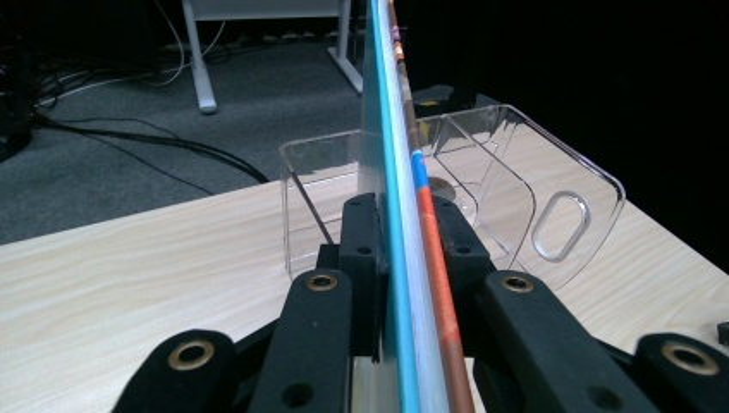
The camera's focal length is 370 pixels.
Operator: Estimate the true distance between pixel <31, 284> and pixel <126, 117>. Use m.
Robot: 1.48
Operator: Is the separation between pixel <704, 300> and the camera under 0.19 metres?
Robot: no
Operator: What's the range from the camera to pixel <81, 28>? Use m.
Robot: 1.57
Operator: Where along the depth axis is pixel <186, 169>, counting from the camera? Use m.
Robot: 1.39
